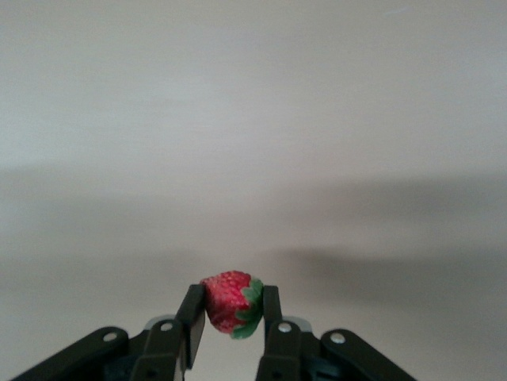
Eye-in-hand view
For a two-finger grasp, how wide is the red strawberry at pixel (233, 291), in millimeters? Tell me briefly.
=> The physical width of the red strawberry at pixel (233, 291) comes out to 27mm.
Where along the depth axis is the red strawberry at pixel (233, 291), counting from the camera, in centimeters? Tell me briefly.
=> From where the picture was taken, the red strawberry at pixel (233, 291) is about 14.4cm away.
